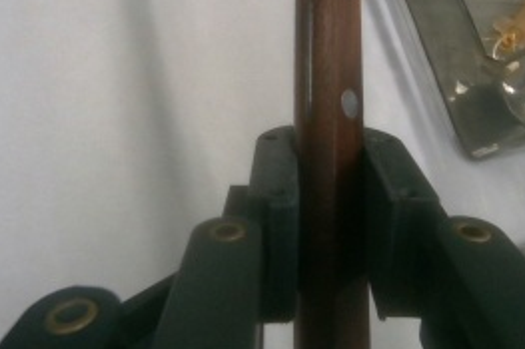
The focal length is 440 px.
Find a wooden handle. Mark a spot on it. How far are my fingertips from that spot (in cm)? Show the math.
Where the fingertips would meet: at (321, 159), depth ≈ 11.2 cm
Wooden handle: at (332, 320), depth ≈ 7.0 cm
Forward = object depth − fingertip depth = 7.0 − 11.2 = -4.2 cm
Right of the fingertips ≈ -0.1 cm
Down from the fingertips ≈ 2.4 cm
Distance = √(forward² + right² + down²) = √((-4.2)² + (-0.1)² + 2.4²) = 4.8 cm
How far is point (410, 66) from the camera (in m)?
0.21
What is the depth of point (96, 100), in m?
0.14
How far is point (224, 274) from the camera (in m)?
0.05
